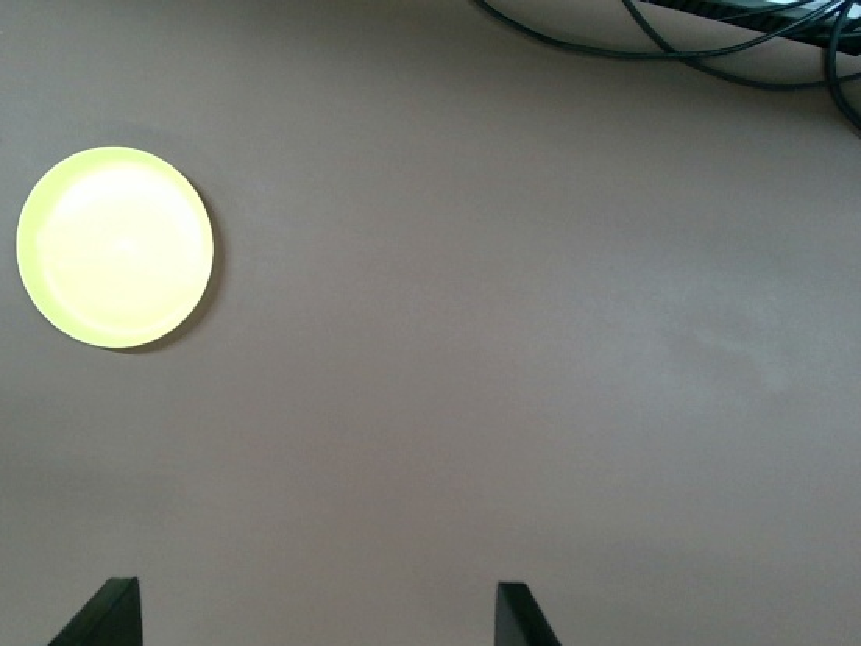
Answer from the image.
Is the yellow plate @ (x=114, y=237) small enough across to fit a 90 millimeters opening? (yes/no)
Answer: no
